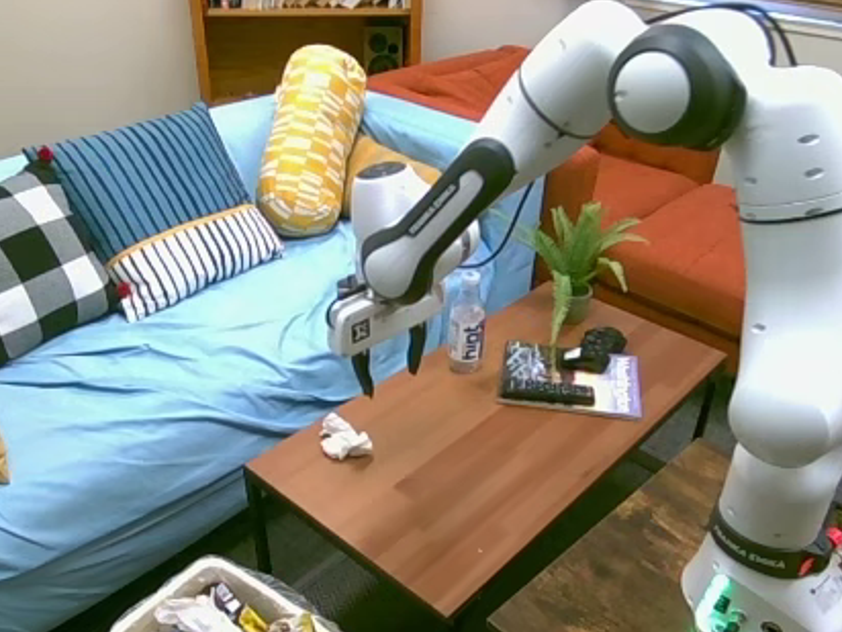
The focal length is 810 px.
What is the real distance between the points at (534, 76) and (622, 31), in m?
0.092
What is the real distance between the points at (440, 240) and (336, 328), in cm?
25.9
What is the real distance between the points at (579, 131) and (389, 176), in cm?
28.3
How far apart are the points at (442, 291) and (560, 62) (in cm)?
46.9
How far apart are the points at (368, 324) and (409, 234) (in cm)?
23.8
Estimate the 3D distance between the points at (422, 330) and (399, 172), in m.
0.276
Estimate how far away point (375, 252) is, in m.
0.972
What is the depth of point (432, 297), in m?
1.212
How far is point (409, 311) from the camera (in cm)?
119.4
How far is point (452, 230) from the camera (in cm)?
91.2
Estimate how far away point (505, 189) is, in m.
0.879
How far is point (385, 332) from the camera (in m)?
1.178
